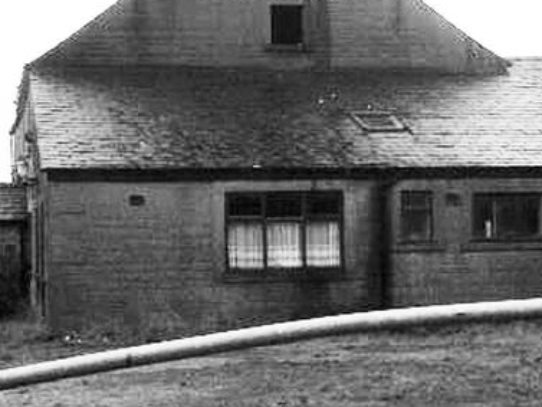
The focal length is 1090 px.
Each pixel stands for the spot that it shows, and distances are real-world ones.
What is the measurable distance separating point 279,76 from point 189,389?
48.9 ft

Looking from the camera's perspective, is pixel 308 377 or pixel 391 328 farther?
pixel 308 377

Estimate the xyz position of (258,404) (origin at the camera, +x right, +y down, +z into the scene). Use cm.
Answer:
(-14, 220, 1206)

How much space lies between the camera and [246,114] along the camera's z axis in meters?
25.1

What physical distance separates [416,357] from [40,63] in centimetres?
1386

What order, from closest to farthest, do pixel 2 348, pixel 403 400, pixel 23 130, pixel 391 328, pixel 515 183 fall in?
pixel 391 328, pixel 403 400, pixel 2 348, pixel 515 183, pixel 23 130

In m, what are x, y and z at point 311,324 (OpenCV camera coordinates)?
(0.14, 0.42, 3.79)

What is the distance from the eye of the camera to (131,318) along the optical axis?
22762mm

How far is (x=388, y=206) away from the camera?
78.6ft

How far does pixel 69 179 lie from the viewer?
22230 millimetres

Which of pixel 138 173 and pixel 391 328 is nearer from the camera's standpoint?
pixel 391 328

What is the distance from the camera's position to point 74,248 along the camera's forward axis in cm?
2248

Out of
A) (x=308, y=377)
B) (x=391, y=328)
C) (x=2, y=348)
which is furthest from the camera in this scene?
(x=2, y=348)

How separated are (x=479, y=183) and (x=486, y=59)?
634cm

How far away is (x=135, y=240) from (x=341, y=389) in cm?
1040

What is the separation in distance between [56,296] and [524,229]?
10.5 metres

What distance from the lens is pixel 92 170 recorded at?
73.0ft

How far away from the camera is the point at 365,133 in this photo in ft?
81.5

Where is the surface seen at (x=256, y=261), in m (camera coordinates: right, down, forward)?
(-0.31, 1.24, 23.68)

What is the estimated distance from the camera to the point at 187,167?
22.7 metres

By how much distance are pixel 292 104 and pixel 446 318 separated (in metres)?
22.3

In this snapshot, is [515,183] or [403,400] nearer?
[403,400]

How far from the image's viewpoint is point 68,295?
22.5m
